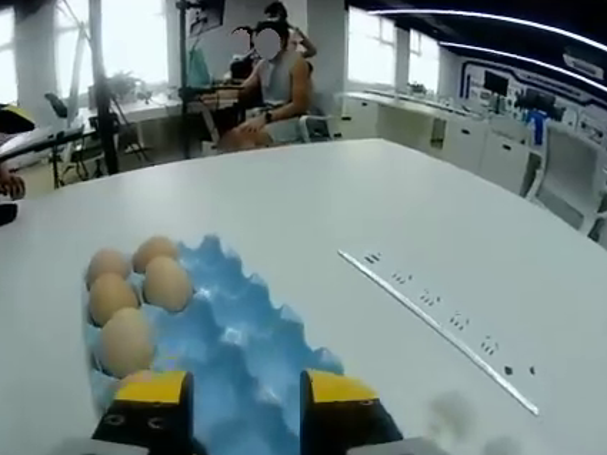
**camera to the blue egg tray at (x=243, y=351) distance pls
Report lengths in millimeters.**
179 mm.

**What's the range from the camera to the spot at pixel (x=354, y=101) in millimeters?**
3074 mm.

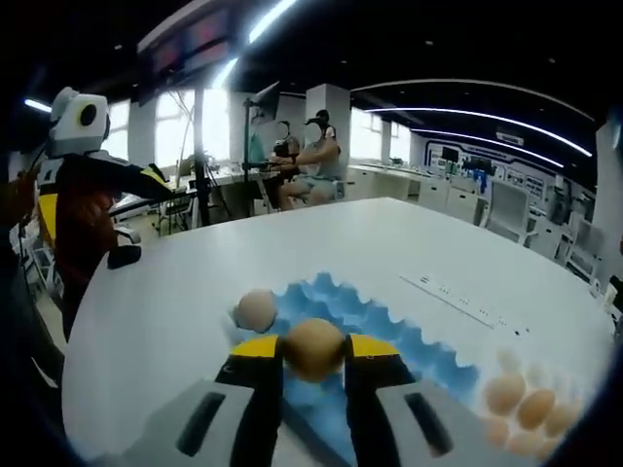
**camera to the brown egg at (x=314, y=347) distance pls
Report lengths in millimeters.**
101 mm.

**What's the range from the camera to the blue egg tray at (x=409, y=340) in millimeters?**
178 mm.

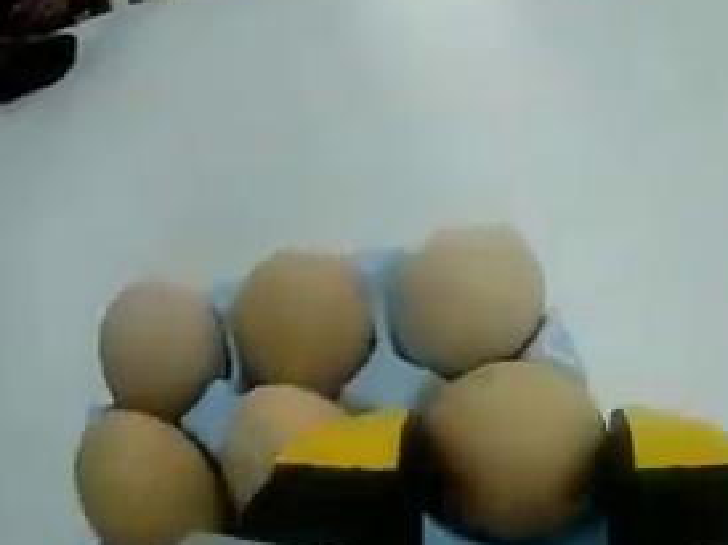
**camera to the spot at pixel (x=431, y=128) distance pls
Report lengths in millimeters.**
260 mm.

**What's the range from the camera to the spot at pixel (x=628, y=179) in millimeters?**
212 mm.

